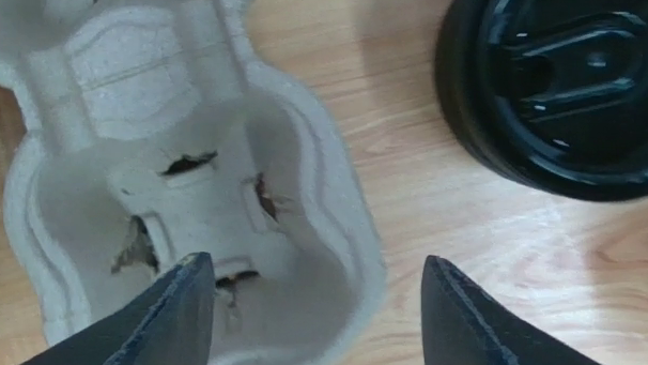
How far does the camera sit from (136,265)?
24.1cm

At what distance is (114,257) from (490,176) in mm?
150

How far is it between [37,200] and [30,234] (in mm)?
10

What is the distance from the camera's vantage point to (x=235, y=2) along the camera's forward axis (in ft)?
0.669

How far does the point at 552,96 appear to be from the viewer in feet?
0.742

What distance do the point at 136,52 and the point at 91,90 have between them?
0.017 metres

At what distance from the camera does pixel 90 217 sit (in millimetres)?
227

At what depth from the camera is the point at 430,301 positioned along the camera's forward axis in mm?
136

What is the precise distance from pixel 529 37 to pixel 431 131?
0.066m

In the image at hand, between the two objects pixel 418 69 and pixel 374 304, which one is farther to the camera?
pixel 418 69

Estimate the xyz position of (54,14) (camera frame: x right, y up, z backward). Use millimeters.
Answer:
(-92, 57, -237)

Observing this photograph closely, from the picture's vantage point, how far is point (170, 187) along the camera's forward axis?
0.248 meters

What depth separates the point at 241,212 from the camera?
0.825 ft

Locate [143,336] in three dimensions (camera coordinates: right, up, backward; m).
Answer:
(-0.025, -0.022, -0.098)

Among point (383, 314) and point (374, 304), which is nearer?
point (374, 304)

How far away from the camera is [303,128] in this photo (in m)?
0.210

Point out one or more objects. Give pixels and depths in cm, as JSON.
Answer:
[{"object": "pulp cup carrier", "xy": [124, 103], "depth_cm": 20.4}]
